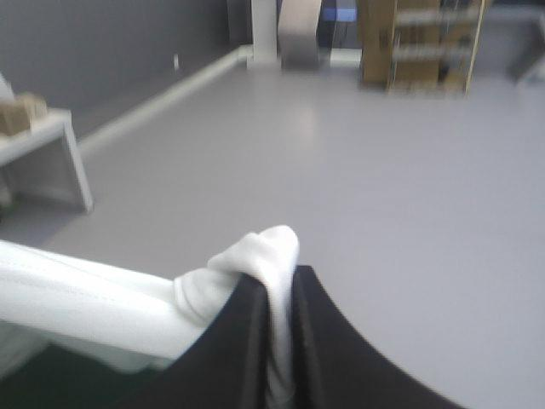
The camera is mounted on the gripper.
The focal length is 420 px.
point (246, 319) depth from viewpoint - 0.088 m.
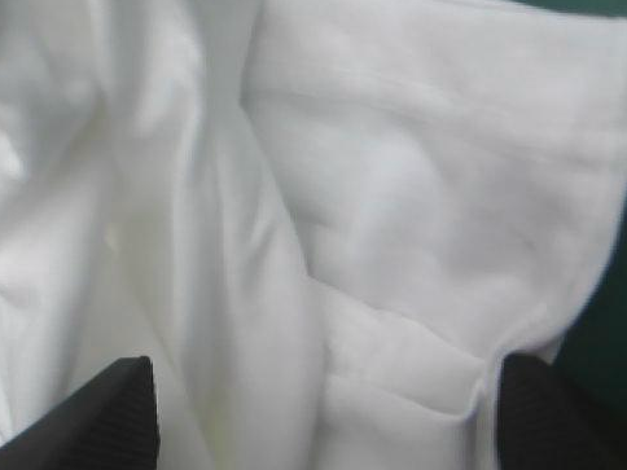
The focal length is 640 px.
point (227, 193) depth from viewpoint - 0.147 m.
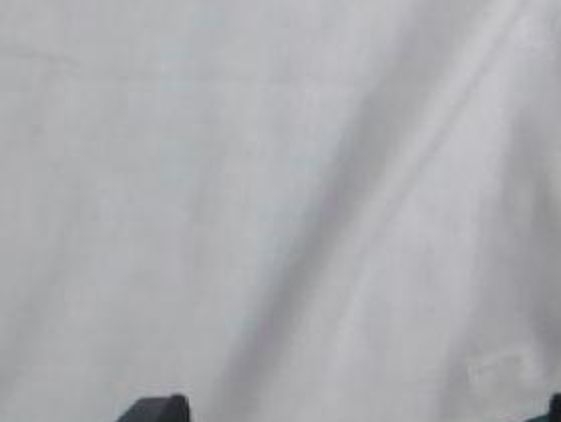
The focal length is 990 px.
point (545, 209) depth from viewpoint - 0.314 m.
